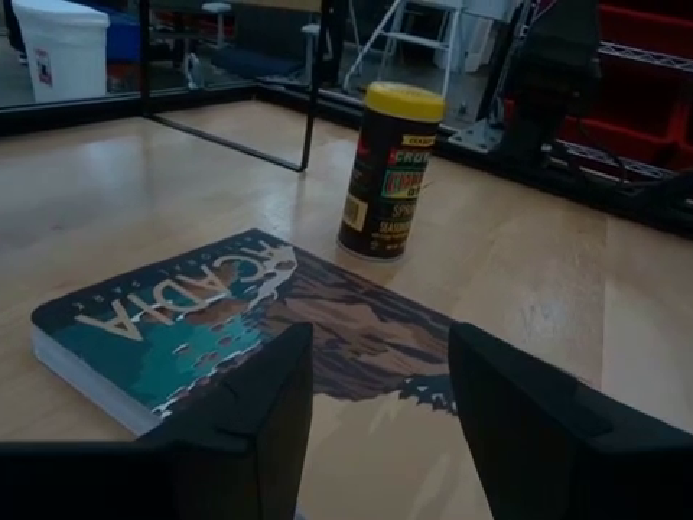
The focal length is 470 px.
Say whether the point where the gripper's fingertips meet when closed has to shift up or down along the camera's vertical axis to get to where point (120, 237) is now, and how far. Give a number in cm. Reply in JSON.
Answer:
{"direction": "up", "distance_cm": 3.4}

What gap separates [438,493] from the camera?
166 mm

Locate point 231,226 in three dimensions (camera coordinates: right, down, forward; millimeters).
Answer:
(-80, -24, 324)

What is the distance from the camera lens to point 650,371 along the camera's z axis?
26.7cm

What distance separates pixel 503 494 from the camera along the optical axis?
0.08 meters

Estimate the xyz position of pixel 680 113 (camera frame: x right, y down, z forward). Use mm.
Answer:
(988, -434, 1386)

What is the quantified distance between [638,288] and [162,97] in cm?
50.4

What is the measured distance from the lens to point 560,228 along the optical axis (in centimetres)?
43.7

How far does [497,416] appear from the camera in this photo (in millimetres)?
81

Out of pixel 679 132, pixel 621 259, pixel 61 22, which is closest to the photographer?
pixel 621 259

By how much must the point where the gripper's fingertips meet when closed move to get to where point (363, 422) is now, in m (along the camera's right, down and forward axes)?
(-0.002, 0.045, 0.077)

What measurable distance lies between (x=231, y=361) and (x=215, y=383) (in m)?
0.01

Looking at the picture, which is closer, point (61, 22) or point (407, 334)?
point (407, 334)

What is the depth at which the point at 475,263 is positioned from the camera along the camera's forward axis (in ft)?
1.13

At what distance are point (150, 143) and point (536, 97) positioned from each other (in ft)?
1.30

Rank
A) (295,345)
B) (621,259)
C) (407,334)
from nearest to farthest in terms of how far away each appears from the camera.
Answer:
(295,345) < (407,334) < (621,259)

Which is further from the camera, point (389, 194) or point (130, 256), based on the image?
point (389, 194)

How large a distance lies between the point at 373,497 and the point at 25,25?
302.7 cm

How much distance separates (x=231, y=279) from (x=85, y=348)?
8.5 centimetres

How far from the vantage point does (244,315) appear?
0.745ft

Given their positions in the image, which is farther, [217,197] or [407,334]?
[217,197]

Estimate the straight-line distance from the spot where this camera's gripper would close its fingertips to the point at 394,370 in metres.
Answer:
0.11

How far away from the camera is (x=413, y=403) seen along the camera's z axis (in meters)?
0.20

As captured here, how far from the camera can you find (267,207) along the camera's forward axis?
0.36 meters

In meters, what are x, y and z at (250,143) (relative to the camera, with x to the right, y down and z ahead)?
(-0.100, -0.121, 0.486)

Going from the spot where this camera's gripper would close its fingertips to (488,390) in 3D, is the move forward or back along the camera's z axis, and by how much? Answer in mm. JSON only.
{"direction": "back", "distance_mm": 25}

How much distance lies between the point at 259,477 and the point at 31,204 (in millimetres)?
313
